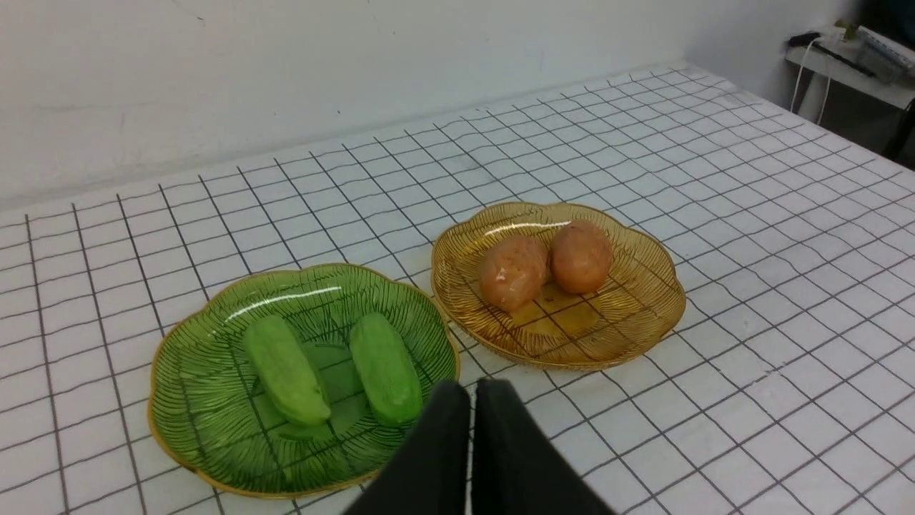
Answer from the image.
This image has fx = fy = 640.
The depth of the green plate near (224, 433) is 52.2 cm.
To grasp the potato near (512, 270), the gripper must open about 6.1 cm.
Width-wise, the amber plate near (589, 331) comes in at 24.6 cm.
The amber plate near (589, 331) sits 63.2 cm from the camera.
